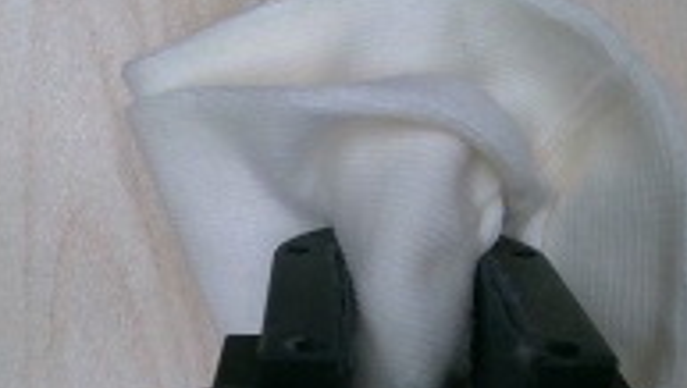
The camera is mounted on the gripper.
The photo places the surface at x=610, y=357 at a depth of 70 mm.
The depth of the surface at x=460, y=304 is 89 mm.
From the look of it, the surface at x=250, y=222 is 95 mm from the camera.
